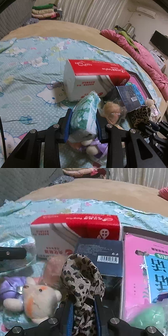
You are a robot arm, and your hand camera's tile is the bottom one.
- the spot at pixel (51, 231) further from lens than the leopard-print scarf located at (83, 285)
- yes
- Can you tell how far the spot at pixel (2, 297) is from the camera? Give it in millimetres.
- 133 mm
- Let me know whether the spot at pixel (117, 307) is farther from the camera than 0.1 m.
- yes
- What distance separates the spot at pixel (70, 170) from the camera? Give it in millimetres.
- 1557 mm
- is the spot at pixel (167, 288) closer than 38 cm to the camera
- yes
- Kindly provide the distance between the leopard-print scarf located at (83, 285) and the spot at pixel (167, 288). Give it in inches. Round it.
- 7 in
